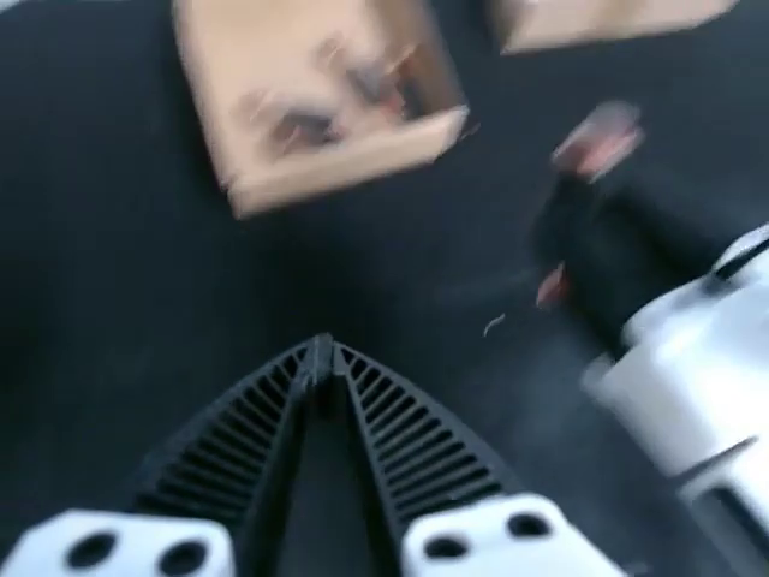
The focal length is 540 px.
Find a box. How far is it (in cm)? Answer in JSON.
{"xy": [350, 168], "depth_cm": 36.6}
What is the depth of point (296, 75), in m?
0.424
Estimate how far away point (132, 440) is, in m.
0.326
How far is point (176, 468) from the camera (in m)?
0.087
